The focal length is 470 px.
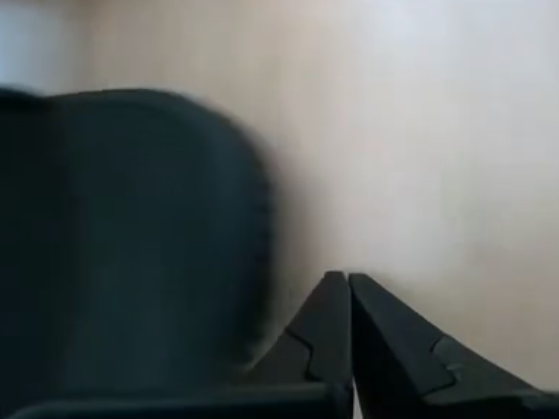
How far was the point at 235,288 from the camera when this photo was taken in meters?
0.11

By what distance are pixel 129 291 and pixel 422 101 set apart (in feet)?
0.27

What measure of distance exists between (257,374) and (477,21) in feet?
0.29

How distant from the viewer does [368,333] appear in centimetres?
8.3

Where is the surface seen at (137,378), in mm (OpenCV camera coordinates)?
(-32, 39, 109)

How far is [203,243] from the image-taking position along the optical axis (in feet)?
0.35

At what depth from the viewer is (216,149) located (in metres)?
0.11

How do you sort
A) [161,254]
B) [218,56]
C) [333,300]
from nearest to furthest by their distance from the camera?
1. [333,300]
2. [161,254]
3. [218,56]

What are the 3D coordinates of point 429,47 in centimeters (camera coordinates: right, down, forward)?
(3.5, -3.8, 10.8)

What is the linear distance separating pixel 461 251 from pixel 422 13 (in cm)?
5.7

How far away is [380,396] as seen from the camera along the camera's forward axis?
78 mm

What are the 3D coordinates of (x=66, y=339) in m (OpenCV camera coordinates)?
(-0.051, 0.031, 0.116)

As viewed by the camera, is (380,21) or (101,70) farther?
(101,70)

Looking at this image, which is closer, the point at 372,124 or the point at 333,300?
the point at 333,300

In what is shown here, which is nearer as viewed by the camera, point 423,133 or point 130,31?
point 423,133

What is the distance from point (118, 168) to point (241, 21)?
52 millimetres

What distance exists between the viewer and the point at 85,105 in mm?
124

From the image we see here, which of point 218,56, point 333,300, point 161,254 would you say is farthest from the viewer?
point 218,56

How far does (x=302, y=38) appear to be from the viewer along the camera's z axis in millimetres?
121

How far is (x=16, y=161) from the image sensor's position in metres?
0.12

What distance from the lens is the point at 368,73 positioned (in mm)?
113

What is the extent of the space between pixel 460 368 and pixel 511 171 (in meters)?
0.05

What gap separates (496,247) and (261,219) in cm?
5.2
